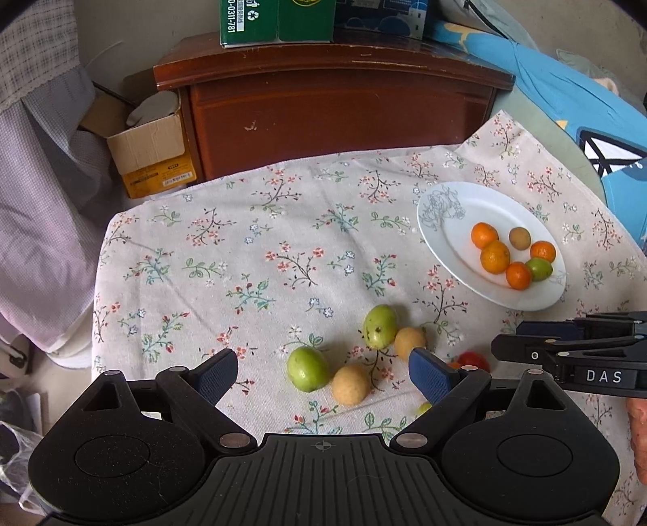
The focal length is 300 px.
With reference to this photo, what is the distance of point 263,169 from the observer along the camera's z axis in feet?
1.176

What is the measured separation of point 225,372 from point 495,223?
36.0 cm

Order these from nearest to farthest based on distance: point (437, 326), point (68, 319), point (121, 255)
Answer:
point (437, 326) → point (121, 255) → point (68, 319)

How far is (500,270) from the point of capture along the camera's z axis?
27.1 cm

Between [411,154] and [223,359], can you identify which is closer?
[223,359]

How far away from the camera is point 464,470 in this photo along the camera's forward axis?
0.048m

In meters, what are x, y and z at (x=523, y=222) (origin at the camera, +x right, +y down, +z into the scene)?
(0.270, -0.077, 0.340)

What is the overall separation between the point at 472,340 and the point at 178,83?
37.4 centimetres

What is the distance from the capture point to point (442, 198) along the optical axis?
13.62 inches

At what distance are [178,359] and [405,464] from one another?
0.214 meters

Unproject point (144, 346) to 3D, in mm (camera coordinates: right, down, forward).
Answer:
(-152, 56, 219)

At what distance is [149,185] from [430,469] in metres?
0.546

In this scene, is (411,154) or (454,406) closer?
(454,406)

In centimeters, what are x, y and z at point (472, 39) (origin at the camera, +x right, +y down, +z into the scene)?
(26.6, -43.1, 36.5)

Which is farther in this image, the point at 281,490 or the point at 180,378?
the point at 180,378

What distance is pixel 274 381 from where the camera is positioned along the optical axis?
21.6cm

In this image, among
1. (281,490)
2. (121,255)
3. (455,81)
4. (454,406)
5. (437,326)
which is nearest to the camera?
(281,490)

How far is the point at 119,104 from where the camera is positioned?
1.523 ft

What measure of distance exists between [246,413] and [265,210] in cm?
21.2

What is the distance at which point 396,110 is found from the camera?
35.3cm

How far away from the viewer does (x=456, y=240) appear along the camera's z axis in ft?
1.025

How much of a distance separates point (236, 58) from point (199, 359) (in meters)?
0.280

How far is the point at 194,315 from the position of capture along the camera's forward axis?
9.61 inches
